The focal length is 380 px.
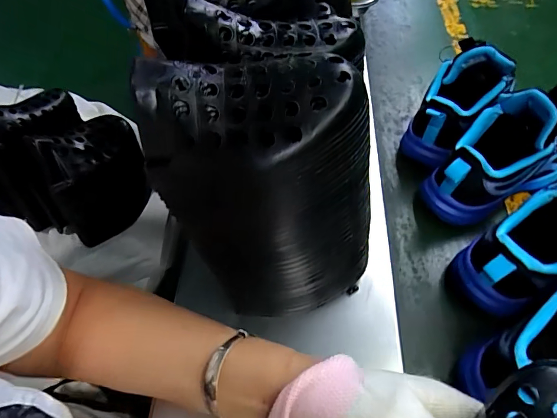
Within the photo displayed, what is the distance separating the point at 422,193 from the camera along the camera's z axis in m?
0.50

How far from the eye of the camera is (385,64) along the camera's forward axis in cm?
67.0

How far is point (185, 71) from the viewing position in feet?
0.74

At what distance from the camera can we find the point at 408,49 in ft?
2.27

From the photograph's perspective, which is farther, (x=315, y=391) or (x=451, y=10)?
(x=451, y=10)

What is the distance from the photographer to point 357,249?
1.176ft

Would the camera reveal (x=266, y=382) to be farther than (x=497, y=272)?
No

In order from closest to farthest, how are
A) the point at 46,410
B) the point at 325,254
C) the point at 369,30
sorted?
the point at 46,410 < the point at 325,254 < the point at 369,30

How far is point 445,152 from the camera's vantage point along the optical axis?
49.1 centimetres

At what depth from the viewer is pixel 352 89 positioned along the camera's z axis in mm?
230

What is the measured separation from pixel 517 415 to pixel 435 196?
30.0 cm

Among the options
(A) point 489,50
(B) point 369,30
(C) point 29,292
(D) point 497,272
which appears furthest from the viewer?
(B) point 369,30

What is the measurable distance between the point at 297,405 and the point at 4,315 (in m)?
0.17

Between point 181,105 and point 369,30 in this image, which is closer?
point 181,105

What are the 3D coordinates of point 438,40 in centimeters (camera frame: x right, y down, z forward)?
(29.7, -31.6, 70.1)

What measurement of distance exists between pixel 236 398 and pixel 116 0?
115.8 cm

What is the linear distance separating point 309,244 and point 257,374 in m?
0.10

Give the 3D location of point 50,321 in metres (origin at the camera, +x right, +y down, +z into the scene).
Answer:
(-0.147, 0.071, 0.250)

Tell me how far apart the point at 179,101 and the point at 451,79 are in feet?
1.36

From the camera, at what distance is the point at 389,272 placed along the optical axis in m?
0.46

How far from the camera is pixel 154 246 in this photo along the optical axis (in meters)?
0.48

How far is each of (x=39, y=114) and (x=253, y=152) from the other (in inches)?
12.97

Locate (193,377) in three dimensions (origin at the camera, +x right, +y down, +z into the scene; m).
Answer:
(-0.058, 0.111, 0.270)
